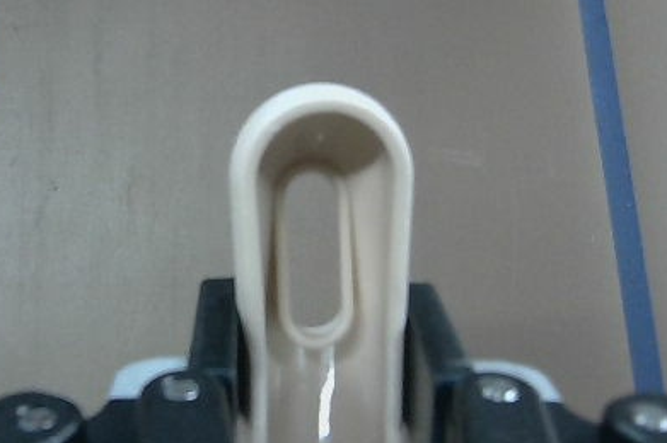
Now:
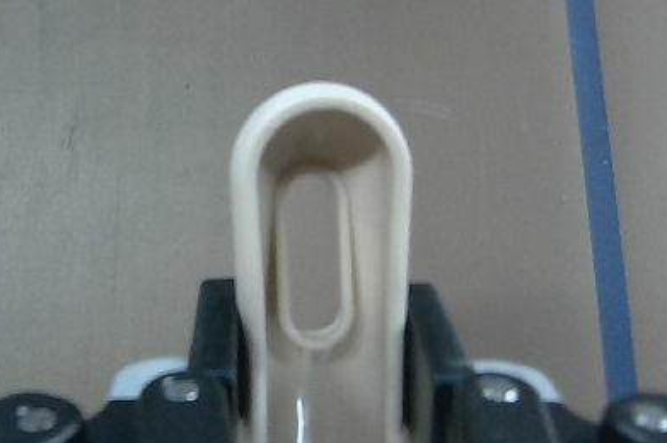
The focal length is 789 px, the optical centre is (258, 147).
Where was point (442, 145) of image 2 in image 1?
[476, 192]
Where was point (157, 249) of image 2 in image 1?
hidden
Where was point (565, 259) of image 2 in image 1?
[596, 297]
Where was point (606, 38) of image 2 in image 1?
[625, 86]
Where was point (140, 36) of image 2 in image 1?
[189, 97]
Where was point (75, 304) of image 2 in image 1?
[139, 351]
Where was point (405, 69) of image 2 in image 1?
[437, 120]
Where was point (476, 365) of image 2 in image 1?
on the gripper
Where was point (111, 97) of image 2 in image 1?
[164, 155]
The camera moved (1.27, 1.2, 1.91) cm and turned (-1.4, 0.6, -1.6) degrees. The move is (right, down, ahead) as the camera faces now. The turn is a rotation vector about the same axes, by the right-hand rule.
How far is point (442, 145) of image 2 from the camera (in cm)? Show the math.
Match in image 1: (476, 192)
Lens distortion: small
Corrected for the turn = (476, 192) rotated by (1.4, -0.6, 1.6) degrees = (466, 179)
Shift in y = 179 - 145 = 34 px
Pixels from centre = 179 - 147 = 32 px
Depth = (focal length × move down - pixels from centre × move ahead) / shift = (789 × 1.2 - 32 × 1.91) / 34 = (946.8 - 61.12) / 34 = 885.68 / 34 = 26.0 cm
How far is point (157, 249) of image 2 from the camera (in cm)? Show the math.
Match in image 1: hidden, so can't triangulate
Depth by eye ≈ 25.3 cm
